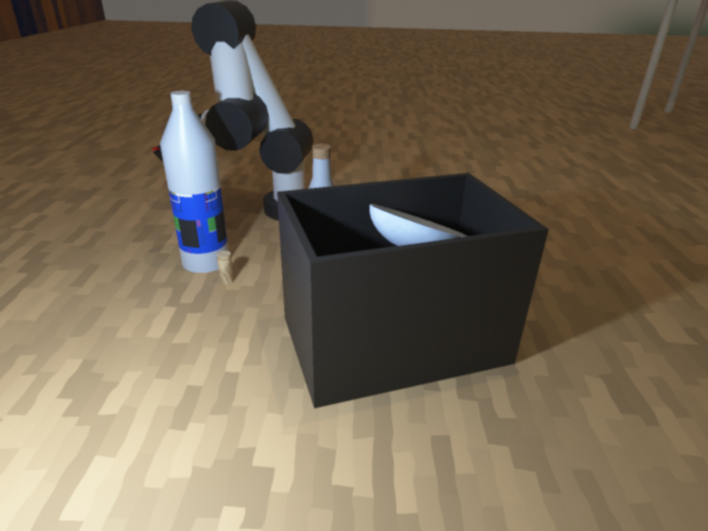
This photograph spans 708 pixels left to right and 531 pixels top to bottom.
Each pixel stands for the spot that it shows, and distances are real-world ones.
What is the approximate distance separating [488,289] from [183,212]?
52.9 cm

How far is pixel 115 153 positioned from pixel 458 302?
124.4cm

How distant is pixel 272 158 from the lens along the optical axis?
1041 millimetres

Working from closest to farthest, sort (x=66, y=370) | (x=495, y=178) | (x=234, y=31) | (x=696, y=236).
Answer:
(x=66, y=370)
(x=234, y=31)
(x=696, y=236)
(x=495, y=178)

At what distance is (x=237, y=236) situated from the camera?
40.92 inches

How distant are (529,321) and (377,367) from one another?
1.022 feet

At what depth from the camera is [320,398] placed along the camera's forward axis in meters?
0.637

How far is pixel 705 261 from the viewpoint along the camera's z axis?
99.5 cm

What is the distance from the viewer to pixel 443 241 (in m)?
0.577

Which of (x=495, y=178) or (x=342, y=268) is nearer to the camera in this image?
(x=342, y=268)

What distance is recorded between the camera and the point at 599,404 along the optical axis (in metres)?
0.660

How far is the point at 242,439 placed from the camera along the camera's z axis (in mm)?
598

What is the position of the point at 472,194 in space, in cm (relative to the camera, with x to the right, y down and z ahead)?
(17.9, -10.8, 75.3)

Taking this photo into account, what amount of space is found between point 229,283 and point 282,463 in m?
0.395

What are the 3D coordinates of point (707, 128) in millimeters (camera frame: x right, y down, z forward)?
(1319, -510, 1852)

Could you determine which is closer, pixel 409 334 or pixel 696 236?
pixel 409 334

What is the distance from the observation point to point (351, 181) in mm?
1317
